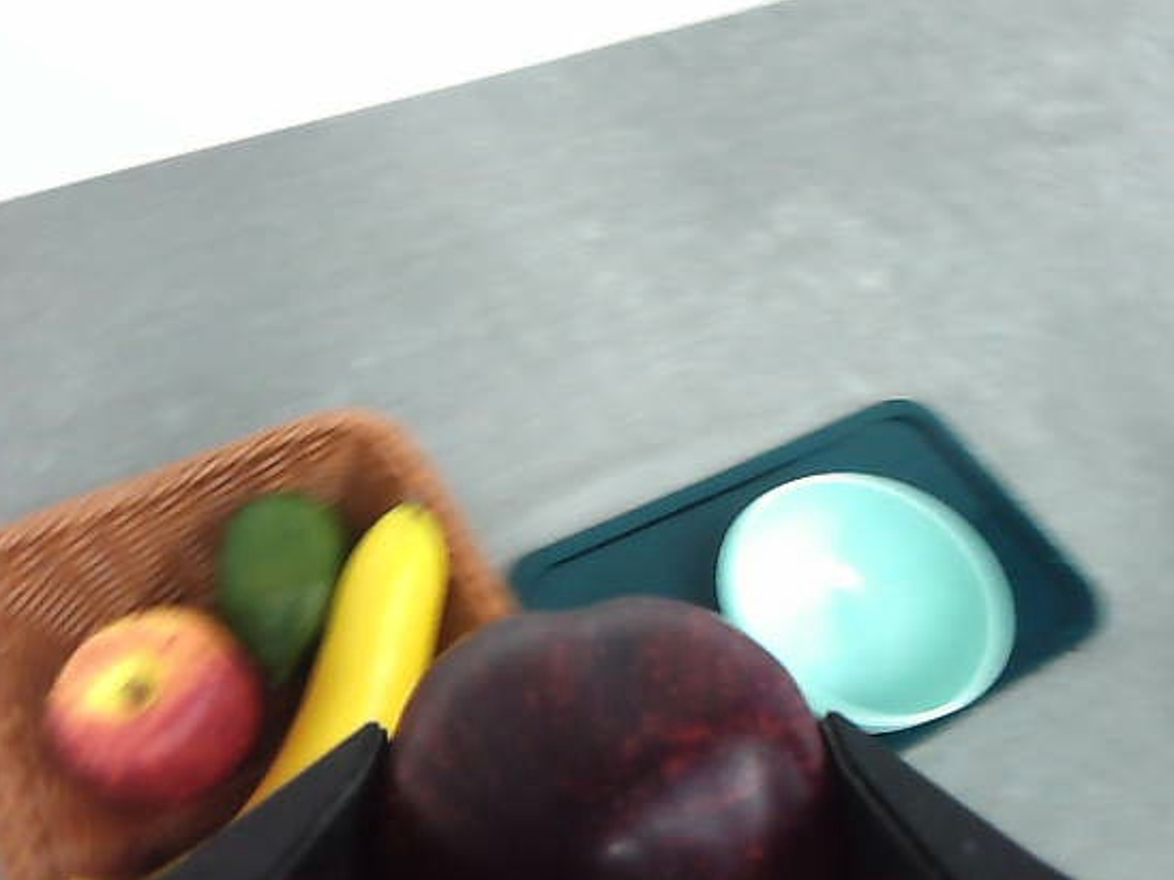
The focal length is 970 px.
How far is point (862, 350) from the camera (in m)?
0.576
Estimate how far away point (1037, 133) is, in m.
0.706
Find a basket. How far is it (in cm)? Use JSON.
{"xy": [35, 619], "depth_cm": 39.5}
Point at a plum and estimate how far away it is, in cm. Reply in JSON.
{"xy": [611, 812], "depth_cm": 9.9}
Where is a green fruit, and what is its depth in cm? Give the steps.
Location: (281, 572)
Edges: (249, 652), (301, 493)
Size in the image = sqrt((301 - 249)^2 + (652 - 493)^2) = 167 px
True size: about 6.9 cm
Distance = focal length * true size / size in the image = 970 * 6.9 / 167 = 40.1 cm
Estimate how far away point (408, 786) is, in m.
0.107
